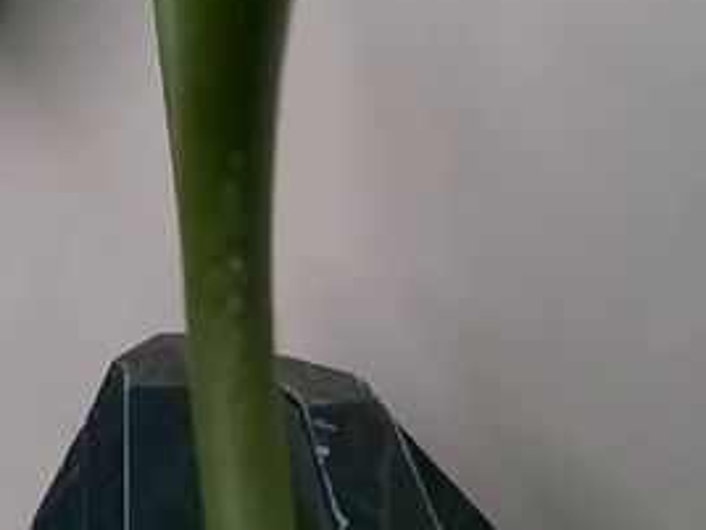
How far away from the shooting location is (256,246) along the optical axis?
6.4cm

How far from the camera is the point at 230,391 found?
64mm

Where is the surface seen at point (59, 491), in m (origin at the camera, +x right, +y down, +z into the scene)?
(-0.019, 0.015, 0.065)

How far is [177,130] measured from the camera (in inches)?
2.42

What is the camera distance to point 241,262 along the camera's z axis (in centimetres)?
6.4

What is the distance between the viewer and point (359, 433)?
0.070 m

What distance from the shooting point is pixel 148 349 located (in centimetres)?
7.7

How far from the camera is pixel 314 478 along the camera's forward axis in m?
0.066

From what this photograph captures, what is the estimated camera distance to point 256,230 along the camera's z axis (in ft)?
0.210

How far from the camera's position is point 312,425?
6.9 cm
